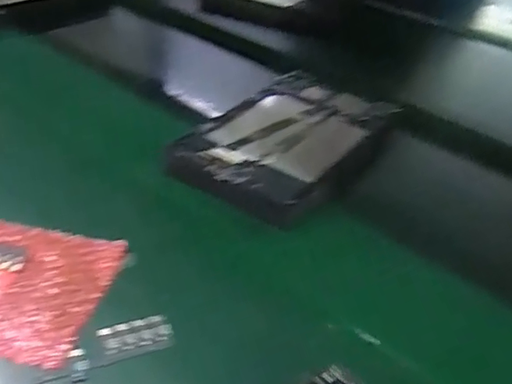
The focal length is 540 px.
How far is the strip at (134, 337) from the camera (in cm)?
38.4
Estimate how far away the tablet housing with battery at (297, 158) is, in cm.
57.7
